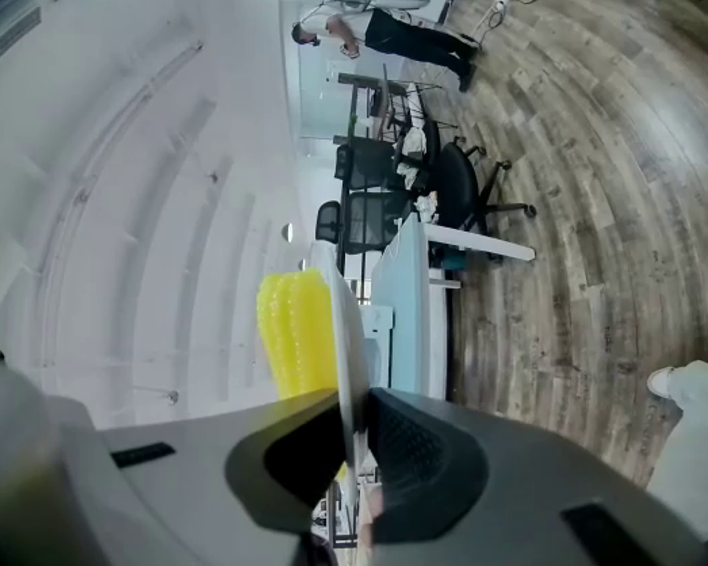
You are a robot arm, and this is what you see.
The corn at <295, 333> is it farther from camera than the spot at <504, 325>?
No.
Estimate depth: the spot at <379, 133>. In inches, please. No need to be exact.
76
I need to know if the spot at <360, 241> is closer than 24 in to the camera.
No.
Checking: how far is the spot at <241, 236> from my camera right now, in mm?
4888
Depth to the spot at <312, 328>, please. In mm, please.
100
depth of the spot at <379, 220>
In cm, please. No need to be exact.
142
